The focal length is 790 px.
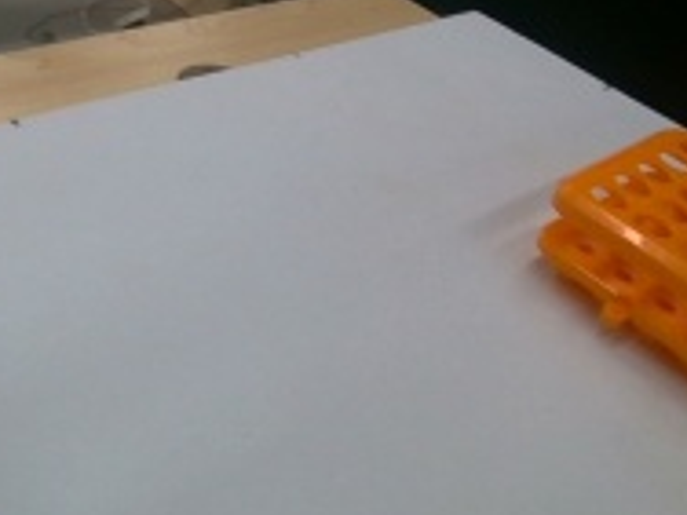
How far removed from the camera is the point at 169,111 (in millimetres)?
436

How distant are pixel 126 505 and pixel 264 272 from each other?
13.1 cm

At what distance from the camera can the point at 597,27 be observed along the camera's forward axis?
1267mm

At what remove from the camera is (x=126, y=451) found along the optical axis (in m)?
0.265

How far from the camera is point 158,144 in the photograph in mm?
408

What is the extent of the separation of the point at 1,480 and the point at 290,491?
0.312 feet

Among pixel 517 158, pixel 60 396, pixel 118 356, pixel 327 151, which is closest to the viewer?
pixel 60 396

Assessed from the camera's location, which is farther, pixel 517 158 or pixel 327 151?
pixel 517 158

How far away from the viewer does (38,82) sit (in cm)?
46.3

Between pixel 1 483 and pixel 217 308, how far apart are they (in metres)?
0.114

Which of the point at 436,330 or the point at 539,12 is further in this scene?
the point at 539,12

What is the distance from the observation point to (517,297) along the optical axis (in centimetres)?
38.3

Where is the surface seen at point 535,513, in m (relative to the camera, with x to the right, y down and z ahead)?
(0.067, 0.090, 0.290)

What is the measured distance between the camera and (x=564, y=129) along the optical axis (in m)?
0.525

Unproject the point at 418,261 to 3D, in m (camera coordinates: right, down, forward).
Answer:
(0.034, 0.002, 0.385)

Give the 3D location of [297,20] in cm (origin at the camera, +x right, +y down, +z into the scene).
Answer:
(-3.7, -18.4, 61.0)

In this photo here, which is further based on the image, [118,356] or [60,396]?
[118,356]

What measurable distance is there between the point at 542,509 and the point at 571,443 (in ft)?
0.121

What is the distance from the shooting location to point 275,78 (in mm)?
491

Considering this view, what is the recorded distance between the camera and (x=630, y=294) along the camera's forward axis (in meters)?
0.369

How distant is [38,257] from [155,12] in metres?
1.864

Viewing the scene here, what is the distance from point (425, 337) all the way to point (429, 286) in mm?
34

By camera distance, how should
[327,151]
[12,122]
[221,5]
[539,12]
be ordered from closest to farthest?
[12,122] < [327,151] < [539,12] < [221,5]
